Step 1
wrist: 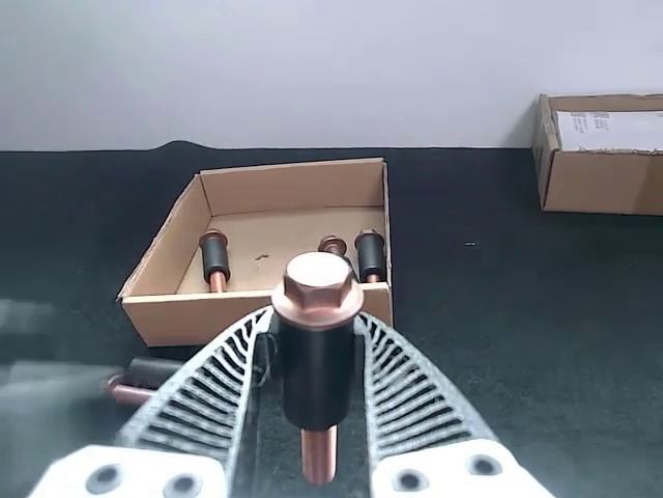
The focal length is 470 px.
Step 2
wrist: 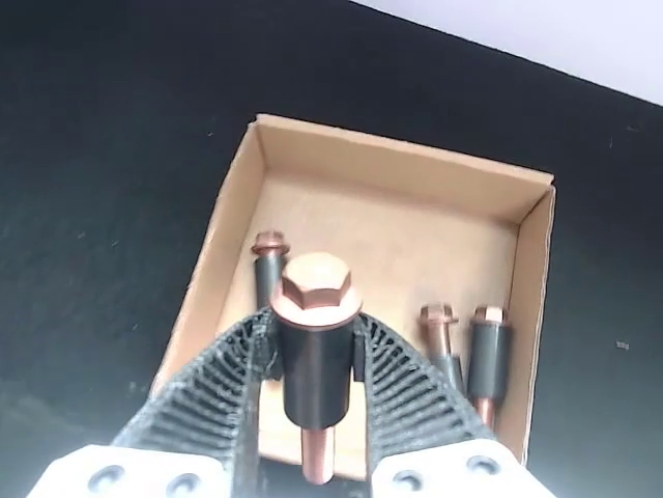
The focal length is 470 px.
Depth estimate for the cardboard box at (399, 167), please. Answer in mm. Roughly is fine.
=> 248 mm
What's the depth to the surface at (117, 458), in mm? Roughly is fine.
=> 75 mm
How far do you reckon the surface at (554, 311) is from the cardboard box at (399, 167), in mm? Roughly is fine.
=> 115 mm
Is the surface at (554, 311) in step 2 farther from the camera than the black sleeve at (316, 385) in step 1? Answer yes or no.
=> yes
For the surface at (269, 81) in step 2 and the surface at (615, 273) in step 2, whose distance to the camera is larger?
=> the surface at (269, 81) in step 2
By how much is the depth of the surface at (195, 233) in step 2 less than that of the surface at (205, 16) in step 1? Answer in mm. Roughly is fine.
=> 164 mm
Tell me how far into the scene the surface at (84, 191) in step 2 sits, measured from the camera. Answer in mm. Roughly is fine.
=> 285 mm
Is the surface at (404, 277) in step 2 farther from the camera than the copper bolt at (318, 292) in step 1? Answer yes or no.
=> yes
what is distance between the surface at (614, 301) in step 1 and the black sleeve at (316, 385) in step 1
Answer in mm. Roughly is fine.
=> 241 mm
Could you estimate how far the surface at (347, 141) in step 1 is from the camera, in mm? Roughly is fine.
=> 489 mm
